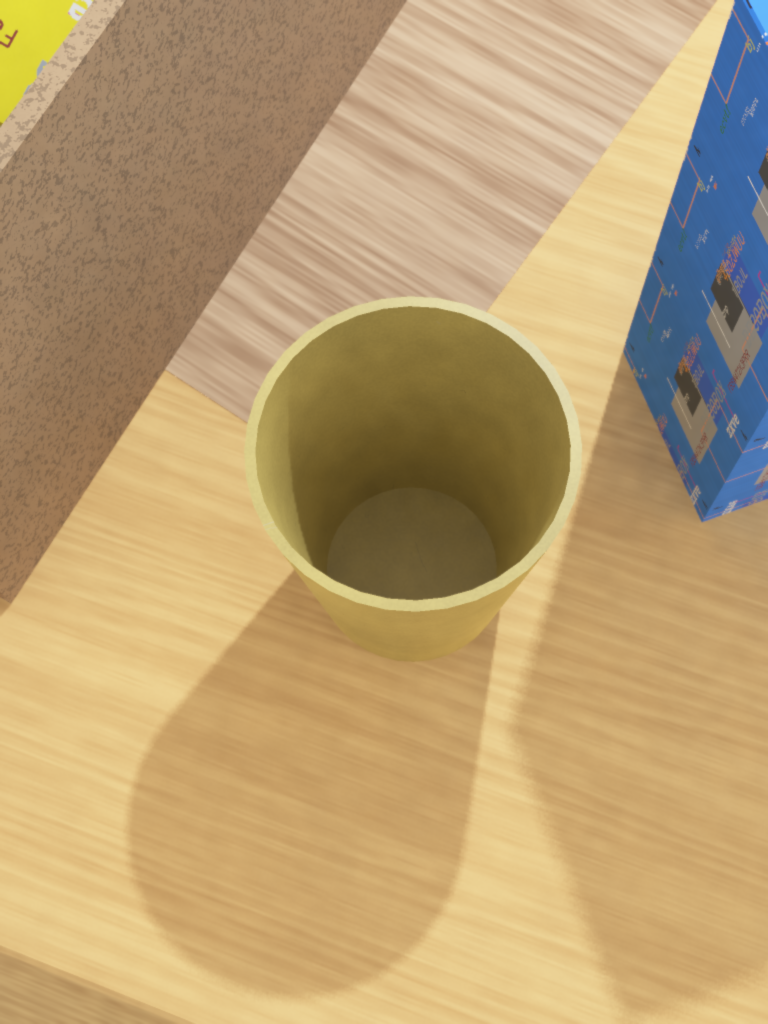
[request] what is distance of the cup at pixel (413, 469) to the camera
[reply] approximately 50.4 centimeters
[request] I need the actual distance from the cup at pixel (413, 469) to the spot at pixel (500, 239), not the on-screen one.
[reply] approximately 10.4 centimeters
[request] Taking depth into account, what's the distance between the spot at pixel (749, 998) and the spot at pixel (742, 401)?
[reply] approximately 18.6 centimeters
[request] Check which of the spot at pixel (500, 239) and the spot at pixel (749, 998) is farther from the camera.
[reply] the spot at pixel (500, 239)
[request] Out of the spot at pixel (65, 515) and the spot at pixel (742, 401), which one is the farther away?
[reply] the spot at pixel (65, 515)
[request] Quick one: depth of the spot at pixel (86, 346)?
[reply] approximately 46.4 centimeters
[request] what depth is the spot at pixel (304, 707) at
[reply] approximately 49.6 centimeters
[request] For this image, determine the depth of the spot at pixel (56, 241).
[reply] approximately 41.2 centimeters
